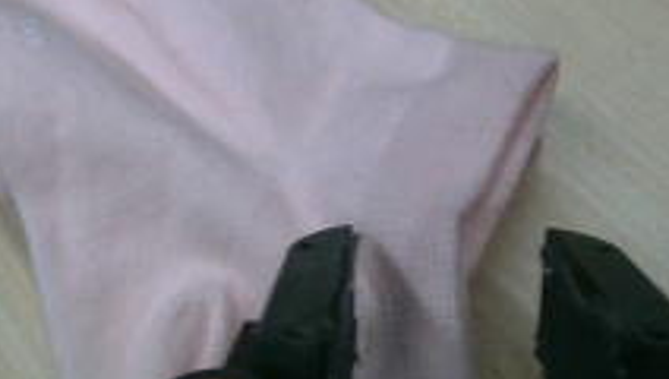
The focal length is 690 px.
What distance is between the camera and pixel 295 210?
110 millimetres

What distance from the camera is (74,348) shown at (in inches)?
4.52

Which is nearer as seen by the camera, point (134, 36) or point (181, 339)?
point (181, 339)

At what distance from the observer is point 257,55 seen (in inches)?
5.53

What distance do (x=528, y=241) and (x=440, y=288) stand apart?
4.0 centimetres

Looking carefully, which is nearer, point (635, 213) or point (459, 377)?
point (459, 377)

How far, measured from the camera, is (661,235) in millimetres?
117

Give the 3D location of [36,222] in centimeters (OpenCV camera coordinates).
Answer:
(-5.0, 0.6, 12.0)

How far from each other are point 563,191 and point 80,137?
0.282 ft

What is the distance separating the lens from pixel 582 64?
133mm

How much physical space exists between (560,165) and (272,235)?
56 mm

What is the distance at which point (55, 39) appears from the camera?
0.418ft

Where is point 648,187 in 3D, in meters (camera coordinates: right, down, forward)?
(0.057, 0.000, 0.121)

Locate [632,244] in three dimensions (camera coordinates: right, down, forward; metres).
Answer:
(0.053, 0.010, 0.118)

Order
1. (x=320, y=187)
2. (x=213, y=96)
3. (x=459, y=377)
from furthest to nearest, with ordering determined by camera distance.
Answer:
(x=213, y=96), (x=320, y=187), (x=459, y=377)

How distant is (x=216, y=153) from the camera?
120 millimetres

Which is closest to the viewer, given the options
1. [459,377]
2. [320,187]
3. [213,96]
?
[459,377]

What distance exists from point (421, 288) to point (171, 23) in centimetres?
8.5

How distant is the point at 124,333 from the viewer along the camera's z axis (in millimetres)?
115

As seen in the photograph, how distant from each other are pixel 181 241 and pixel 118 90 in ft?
0.10

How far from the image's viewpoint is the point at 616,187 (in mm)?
122
